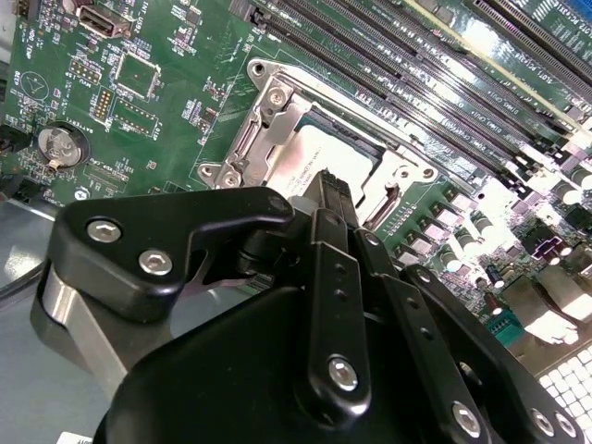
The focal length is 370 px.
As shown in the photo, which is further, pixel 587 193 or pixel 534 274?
pixel 534 274

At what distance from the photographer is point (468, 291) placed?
219 mm

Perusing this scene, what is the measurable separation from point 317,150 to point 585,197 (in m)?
0.140

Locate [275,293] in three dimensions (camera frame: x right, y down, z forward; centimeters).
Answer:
(-0.5, 1.7, 8.7)

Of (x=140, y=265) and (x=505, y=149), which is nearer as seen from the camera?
(x=140, y=265)

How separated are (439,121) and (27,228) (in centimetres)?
20.6

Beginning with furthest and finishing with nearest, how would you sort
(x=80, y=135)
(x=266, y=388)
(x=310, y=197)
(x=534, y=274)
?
(x=534, y=274) → (x=80, y=135) → (x=310, y=197) → (x=266, y=388)

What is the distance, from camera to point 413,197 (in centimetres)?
18.7

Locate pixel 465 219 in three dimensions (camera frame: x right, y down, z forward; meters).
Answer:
(0.090, 0.000, 0.192)

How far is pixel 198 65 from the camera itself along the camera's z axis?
15.7cm

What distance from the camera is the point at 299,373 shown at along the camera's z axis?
2.55 inches

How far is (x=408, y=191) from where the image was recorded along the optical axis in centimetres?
18.5

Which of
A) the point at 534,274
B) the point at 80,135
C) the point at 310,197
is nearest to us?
the point at 310,197

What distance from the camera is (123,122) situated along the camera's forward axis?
171mm

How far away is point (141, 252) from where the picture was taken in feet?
0.244

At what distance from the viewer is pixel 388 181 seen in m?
0.180

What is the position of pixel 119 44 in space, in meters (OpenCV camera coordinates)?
(-0.074, -0.074, 0.154)

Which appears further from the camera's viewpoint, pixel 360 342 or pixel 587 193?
pixel 587 193

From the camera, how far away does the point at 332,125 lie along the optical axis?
0.539 ft

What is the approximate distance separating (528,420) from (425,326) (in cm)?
2.7

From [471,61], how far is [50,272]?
16.4 cm

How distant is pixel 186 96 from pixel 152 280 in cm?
11.8

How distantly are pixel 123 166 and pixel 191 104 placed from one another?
5.0 cm
